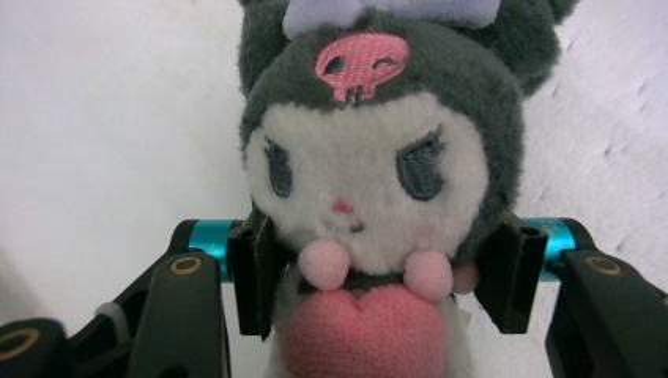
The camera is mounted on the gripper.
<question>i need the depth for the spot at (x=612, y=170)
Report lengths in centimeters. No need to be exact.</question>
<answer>12</answer>
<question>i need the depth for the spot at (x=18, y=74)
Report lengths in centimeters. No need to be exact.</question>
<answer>18</answer>
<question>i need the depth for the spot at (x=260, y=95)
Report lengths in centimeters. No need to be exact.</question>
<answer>7</answer>
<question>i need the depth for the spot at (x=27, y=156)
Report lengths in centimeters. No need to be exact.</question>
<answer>17</answer>
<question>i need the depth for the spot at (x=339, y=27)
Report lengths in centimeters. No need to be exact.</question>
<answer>7</answer>
